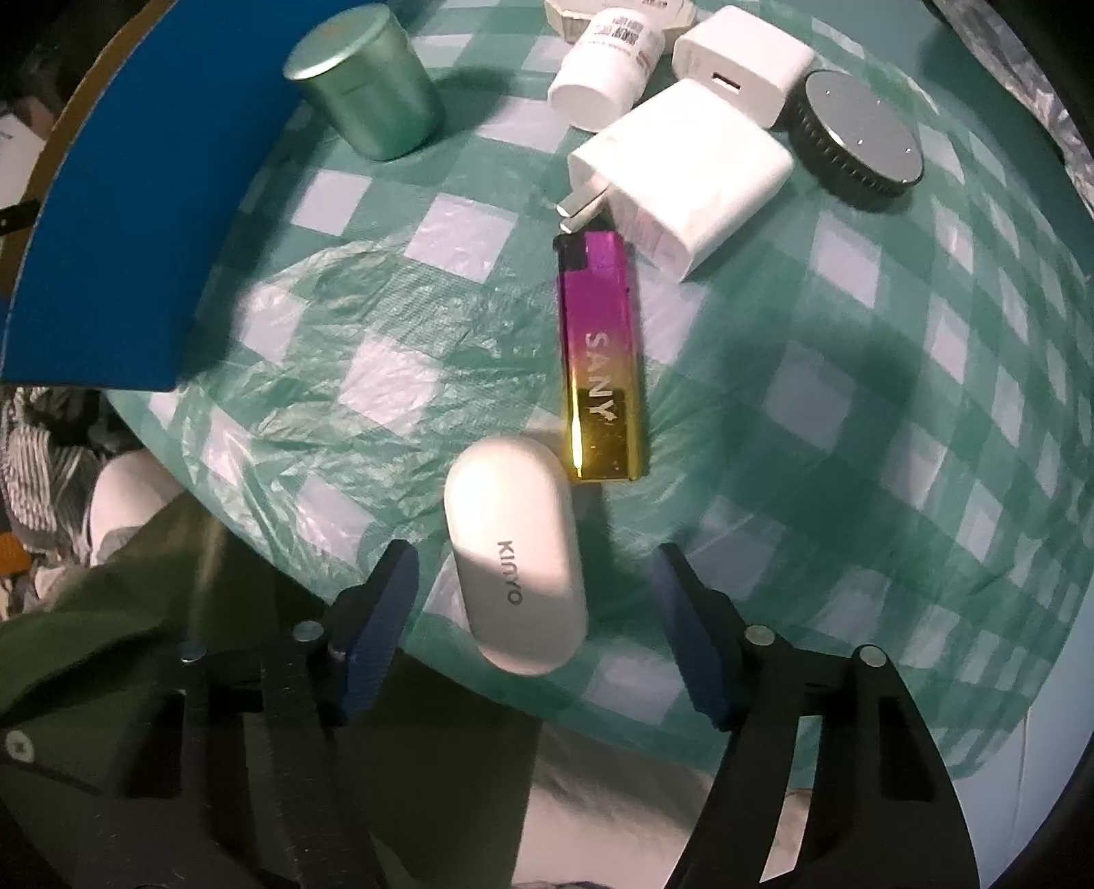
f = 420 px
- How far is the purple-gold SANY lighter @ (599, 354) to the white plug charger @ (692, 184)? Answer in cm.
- Around 6.3 centimeters.
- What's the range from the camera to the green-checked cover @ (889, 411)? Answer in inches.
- Around 4.4 inches.
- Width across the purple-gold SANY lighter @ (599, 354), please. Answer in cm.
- Around 2.4 centimeters.
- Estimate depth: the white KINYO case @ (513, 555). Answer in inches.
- Around 4.2 inches.
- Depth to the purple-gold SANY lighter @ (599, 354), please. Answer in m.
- Around 0.122 meters.
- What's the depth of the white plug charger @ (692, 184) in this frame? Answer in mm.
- Around 104 millimeters.
